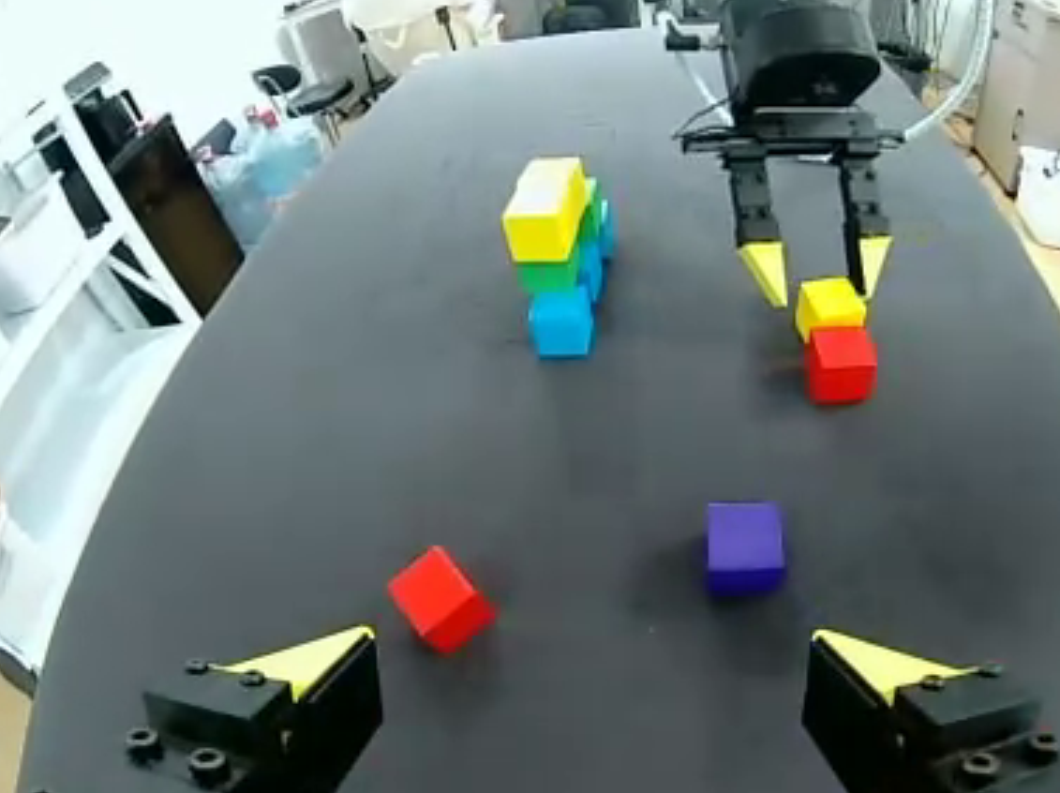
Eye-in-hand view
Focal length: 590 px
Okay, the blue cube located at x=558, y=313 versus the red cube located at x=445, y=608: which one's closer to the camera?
red cube
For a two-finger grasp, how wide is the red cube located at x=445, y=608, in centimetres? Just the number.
4
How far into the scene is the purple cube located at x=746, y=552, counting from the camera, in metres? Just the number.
0.23
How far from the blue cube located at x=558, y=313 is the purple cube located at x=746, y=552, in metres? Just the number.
0.17
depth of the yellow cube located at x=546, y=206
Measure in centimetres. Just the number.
29
